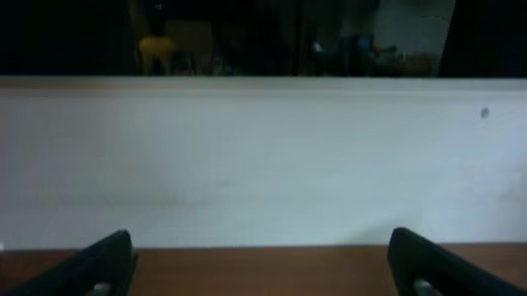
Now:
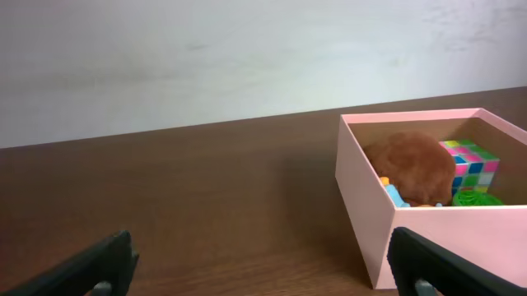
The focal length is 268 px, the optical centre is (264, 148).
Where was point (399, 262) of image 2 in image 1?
on the gripper
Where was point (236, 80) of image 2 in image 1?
[260, 213]
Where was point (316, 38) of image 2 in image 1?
[342, 184]
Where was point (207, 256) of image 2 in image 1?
out of view
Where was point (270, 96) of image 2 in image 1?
[291, 229]
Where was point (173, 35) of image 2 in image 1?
[207, 173]
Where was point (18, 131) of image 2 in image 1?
[52, 236]
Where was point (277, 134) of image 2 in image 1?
[294, 279]
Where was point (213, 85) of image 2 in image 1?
[238, 215]
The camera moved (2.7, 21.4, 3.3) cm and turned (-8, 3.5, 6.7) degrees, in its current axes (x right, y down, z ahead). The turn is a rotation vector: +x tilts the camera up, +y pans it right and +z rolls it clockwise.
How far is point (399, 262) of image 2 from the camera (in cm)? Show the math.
Same point in image 1: it moves with the camera, so can't triangulate
Depth by eye ≈ 8.9 cm
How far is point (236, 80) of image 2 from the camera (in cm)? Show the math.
Same point in image 1: (260, 213)
Lens distortion: small
With the camera's turn undone = (260, 213) rotated by (8, -3.5, -6.7) degrees = (249, 176)
Parallax in y = 176 - 80 = 96 px
Pixels from centre = 176 - 148 = 28 px
Depth = (focal length × move down - pixels from centre × move ahead) / parallax = (268 × 21.4 - 28 × 3.3) / 96 = (5735.2 - 92.4) / 96 = 5642.8 / 96 = 58.8 cm
